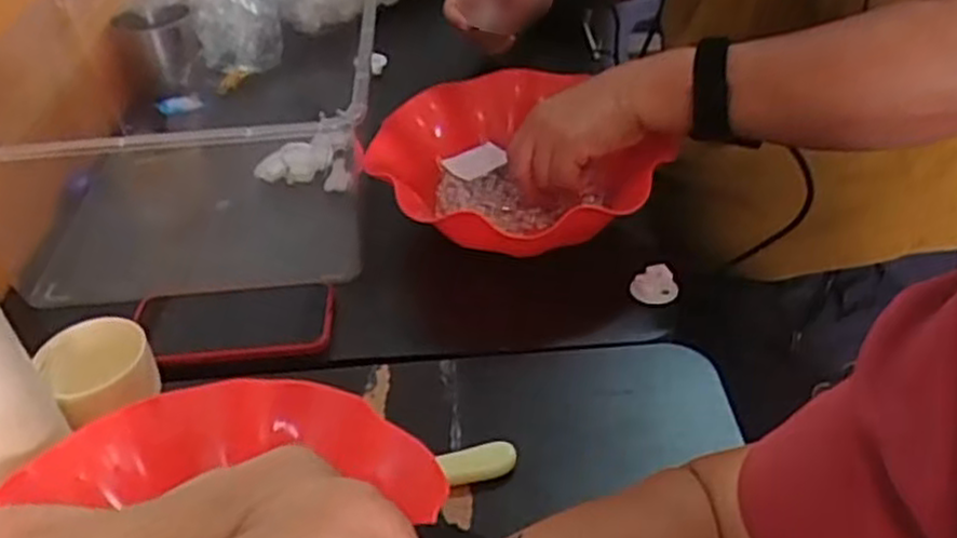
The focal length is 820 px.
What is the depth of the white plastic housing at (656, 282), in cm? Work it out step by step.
Opposite edges: (628, 286), (678, 286)
True size ≈ 3.6 cm
Apparent size = 678 - 628 = 50 px
Depth = focal length × true size / apparent size = 820 × 3.6 / 50 = 59.0 cm
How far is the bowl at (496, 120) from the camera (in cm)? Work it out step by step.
Opposite edges: (362, 158), (673, 158)
True size ≈ 25.3 cm
Apparent size = 673 - 362 = 311 px
Depth = focal length × true size / apparent size = 820 × 25.3 / 311 = 66.7 cm
